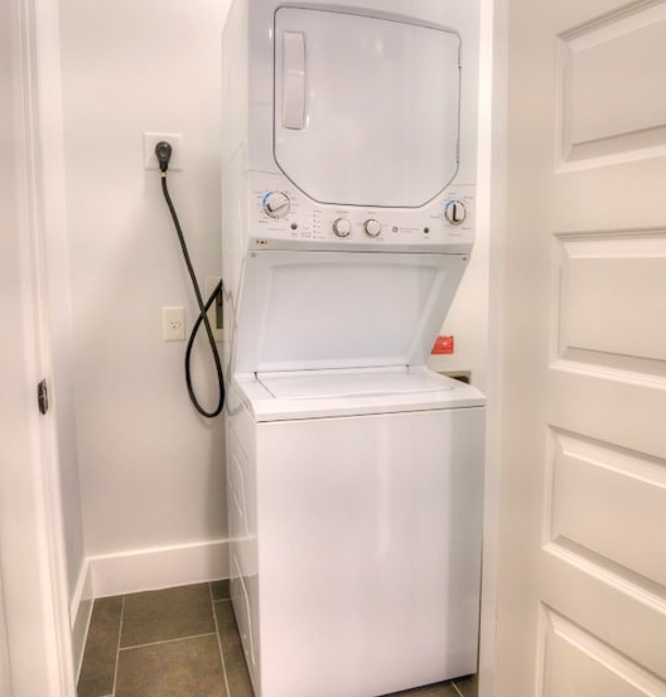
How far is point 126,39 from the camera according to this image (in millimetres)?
1766

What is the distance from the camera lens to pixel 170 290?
190 cm

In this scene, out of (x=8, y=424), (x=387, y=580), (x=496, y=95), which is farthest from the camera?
(x=387, y=580)

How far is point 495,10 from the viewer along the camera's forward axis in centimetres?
119

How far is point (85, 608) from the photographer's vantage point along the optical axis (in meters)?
1.76

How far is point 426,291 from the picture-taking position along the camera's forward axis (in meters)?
1.59

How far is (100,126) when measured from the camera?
178 cm

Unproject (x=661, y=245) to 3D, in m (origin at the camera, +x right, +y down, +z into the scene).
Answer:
(0.53, -0.17, 0.89)

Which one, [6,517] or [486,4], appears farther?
[486,4]

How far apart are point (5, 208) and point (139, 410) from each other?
118 centimetres

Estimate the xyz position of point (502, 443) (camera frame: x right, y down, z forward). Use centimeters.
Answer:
(38, 21, 124)

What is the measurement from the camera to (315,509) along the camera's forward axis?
4.38 feet

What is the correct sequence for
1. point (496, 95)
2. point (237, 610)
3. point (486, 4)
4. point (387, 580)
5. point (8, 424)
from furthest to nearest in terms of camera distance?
point (486, 4) > point (237, 610) > point (387, 580) > point (496, 95) > point (8, 424)

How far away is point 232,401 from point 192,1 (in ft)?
4.38

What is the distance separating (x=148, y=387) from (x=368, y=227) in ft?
3.32

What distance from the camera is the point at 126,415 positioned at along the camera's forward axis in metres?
1.91

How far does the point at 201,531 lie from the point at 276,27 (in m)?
1.65

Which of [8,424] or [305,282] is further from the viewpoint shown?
[305,282]

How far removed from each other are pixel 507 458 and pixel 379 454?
1.02 ft

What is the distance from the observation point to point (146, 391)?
1922 mm

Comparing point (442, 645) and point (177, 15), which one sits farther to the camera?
point (177, 15)

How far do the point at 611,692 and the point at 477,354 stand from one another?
1.38 m

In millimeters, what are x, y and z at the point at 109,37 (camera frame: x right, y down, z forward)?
(-723, -1006, 1751)
